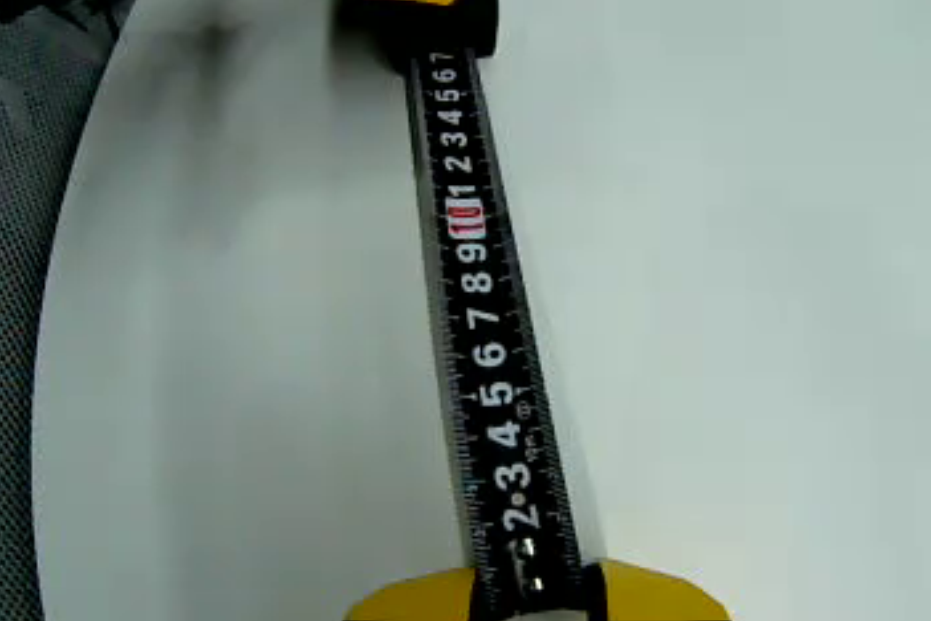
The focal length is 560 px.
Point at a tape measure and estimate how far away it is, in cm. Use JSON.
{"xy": [513, 489], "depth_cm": 11.3}
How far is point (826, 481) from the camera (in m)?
0.129
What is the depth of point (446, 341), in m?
0.130
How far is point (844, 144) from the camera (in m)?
0.169
